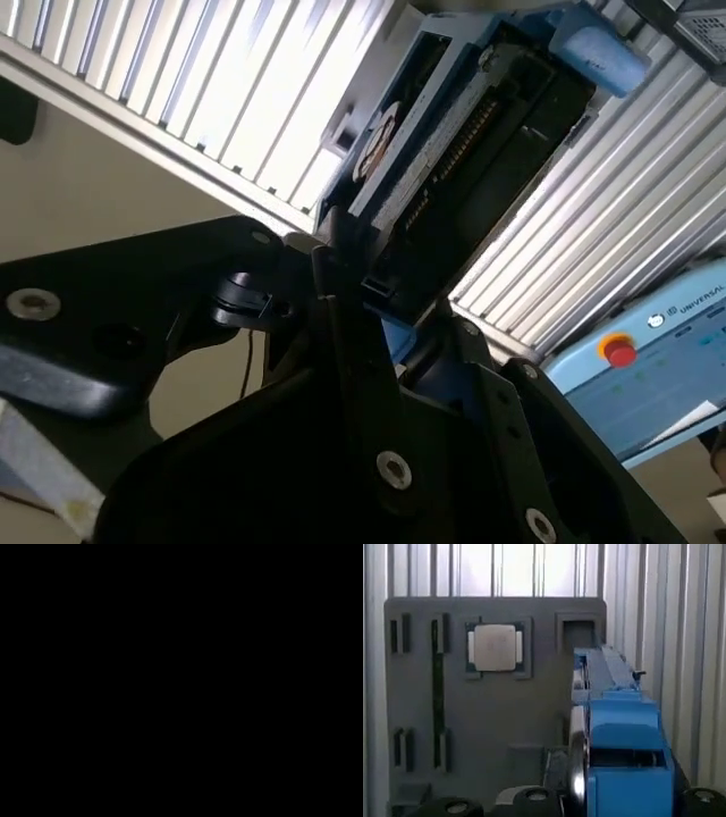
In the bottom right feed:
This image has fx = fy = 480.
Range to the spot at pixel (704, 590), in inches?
17.8
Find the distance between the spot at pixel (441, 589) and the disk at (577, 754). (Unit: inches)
13.7
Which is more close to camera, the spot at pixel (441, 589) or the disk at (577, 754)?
disk at (577, 754)
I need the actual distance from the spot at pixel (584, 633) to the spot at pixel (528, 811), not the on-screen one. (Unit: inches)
13.7
